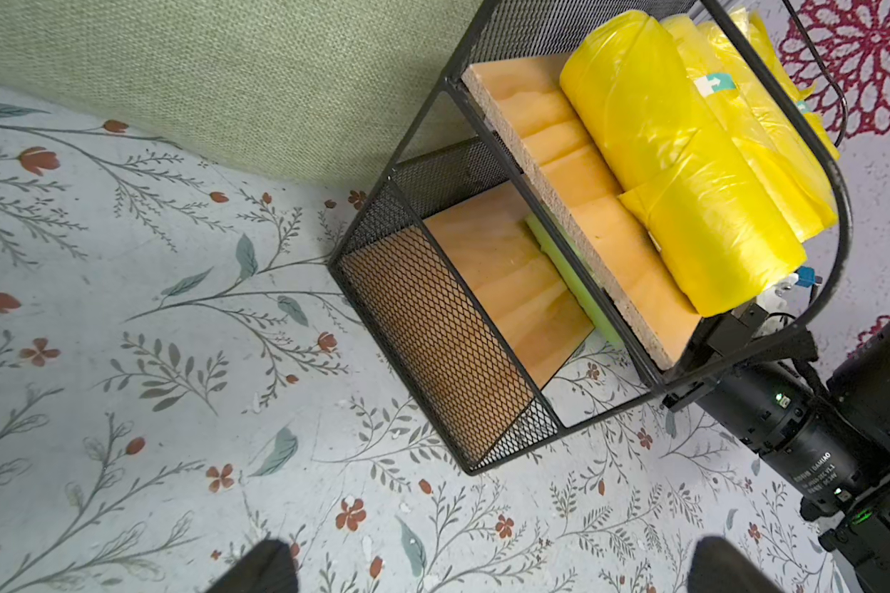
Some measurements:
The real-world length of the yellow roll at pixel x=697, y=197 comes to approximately 0.129 metres.
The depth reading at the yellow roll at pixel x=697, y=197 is 0.208 metres.
